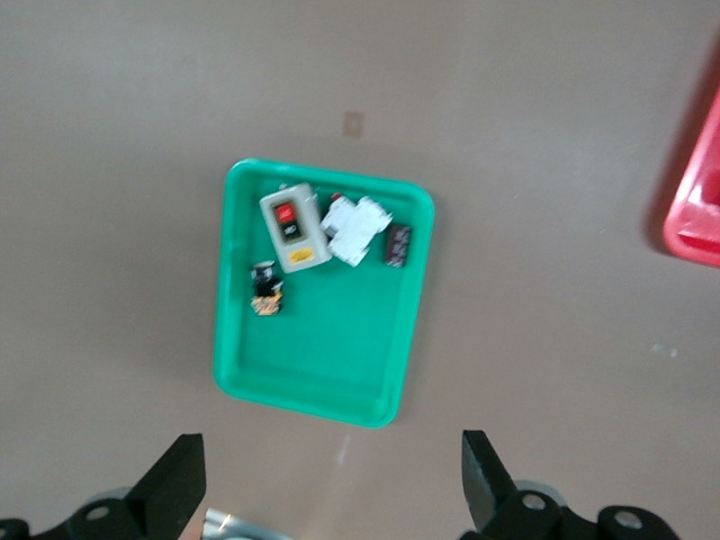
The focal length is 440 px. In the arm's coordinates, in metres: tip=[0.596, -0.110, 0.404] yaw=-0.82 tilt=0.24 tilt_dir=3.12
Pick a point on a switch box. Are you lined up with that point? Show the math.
Switch box: at (293, 225)
Spot straight below the gripper: (408, 244)
Error right in the picture ≈ -0.135 m
Error up in the picture ≈ 0.027 m
Picture right, in the arm's axes = (cos(yaw), sin(yaw)) = (cos(-0.82), sin(-0.82)) = (0.682, -0.731)
Picture up, in the arm's axes = (-sin(yaw), cos(yaw)) = (0.731, 0.682)
Move = error right · picture right + error up · picture up = -0.135 · (0.682, -0.731) + 0.027 · (0.731, 0.682) = (-0.072, 0.117) m
New position = tip + move = (0.596, -0.110) + (-0.072, 0.117) = (0.524, 0.007) m
Length of the move = √((-0.072)² + 0.117²) = 0.137 m
Lined up (within 0.02 m)? 0.137 ≥ 0.02, so no
